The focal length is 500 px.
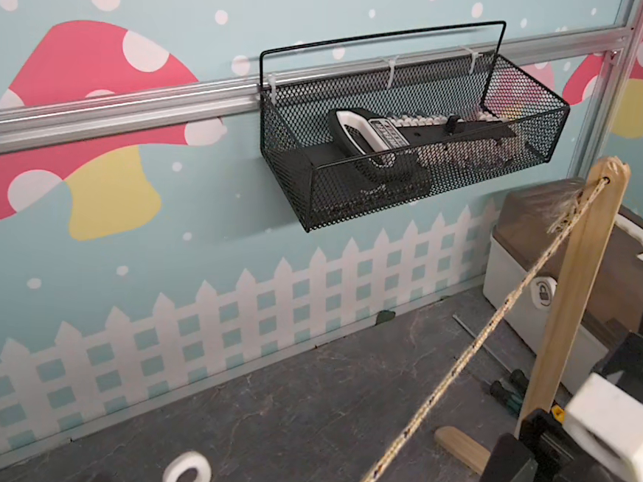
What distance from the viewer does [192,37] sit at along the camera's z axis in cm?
54.3

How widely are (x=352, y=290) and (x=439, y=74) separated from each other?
1.229ft

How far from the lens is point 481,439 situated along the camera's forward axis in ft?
2.303

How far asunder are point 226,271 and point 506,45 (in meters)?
0.516

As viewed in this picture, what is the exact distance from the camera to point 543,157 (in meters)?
0.659

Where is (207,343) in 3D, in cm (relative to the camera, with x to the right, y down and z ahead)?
(-17.2, 14.7, 77.6)

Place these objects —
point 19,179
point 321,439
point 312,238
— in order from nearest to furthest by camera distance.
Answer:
1. point 19,179
2. point 321,439
3. point 312,238

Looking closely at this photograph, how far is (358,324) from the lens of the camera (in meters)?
0.910

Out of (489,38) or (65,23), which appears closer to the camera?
(65,23)

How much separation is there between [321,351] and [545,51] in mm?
569

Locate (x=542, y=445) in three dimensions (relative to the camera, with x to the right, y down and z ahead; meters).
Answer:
(0.120, 0.103, 0.265)

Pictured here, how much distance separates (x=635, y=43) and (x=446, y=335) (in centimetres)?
57.5

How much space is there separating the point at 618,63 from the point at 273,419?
80.6cm

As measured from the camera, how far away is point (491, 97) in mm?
710

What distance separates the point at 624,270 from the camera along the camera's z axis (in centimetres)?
66.0

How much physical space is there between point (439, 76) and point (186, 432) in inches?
22.92

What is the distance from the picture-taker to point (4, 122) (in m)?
0.472

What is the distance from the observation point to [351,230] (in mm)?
799

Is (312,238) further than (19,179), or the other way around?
(312,238)

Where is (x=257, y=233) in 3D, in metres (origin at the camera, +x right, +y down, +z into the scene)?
(-0.089, -0.011, 0.717)

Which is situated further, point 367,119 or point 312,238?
point 312,238

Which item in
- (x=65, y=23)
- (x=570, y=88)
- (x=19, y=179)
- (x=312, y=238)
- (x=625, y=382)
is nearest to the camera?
(x=625, y=382)

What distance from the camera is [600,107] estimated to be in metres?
0.888
